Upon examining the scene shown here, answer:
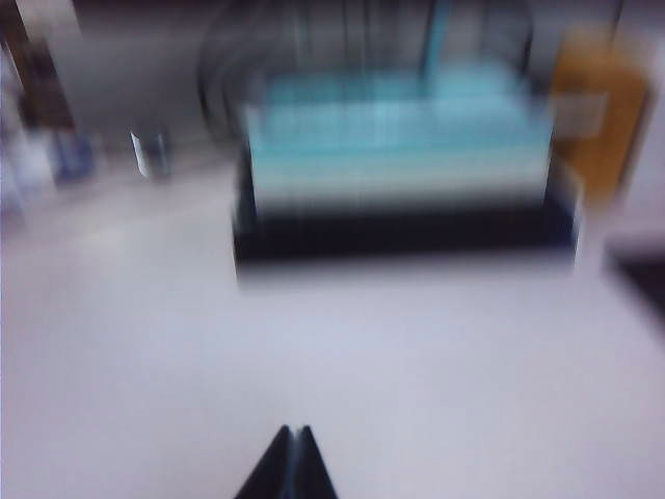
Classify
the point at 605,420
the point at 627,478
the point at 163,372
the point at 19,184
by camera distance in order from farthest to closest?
the point at 19,184
the point at 163,372
the point at 605,420
the point at 627,478

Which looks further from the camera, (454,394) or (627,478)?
(454,394)

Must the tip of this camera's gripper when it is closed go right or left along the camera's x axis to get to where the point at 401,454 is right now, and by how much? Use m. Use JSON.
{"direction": "right", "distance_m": 0.045}

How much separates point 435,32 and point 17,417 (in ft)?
1.491

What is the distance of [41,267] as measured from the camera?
17.58 inches

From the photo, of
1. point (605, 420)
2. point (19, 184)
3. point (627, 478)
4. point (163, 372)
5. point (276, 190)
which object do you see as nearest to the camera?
point (627, 478)

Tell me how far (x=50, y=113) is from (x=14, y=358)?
429 millimetres

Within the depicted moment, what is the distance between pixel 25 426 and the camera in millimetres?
297

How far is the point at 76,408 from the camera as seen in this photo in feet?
1.010

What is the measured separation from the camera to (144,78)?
570 millimetres

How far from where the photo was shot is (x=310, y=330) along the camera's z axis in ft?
1.192

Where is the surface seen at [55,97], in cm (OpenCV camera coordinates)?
(-37.9, -20.2, 63.5)

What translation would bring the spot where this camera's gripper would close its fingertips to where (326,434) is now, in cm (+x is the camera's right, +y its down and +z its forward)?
(0.2, 7.5, 19.0)

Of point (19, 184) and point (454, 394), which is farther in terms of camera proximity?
point (19, 184)

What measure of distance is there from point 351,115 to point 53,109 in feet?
1.431

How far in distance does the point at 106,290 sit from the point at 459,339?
0.985 ft

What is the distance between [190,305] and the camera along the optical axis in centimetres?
39.3

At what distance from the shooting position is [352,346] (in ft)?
1.138

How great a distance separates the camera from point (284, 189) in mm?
407

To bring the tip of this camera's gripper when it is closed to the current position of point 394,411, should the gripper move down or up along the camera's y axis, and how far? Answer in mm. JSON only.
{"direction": "down", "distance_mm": 66}

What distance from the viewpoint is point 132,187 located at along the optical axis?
1.941ft

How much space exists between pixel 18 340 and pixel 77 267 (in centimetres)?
9.7

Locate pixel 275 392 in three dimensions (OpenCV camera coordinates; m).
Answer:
(-0.042, 0.096, 0.314)

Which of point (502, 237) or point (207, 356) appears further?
point (502, 237)

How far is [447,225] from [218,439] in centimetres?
24.5

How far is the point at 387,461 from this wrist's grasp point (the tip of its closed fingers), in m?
0.197

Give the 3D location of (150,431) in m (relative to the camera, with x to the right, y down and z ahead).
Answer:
(-0.115, 0.113, 0.291)
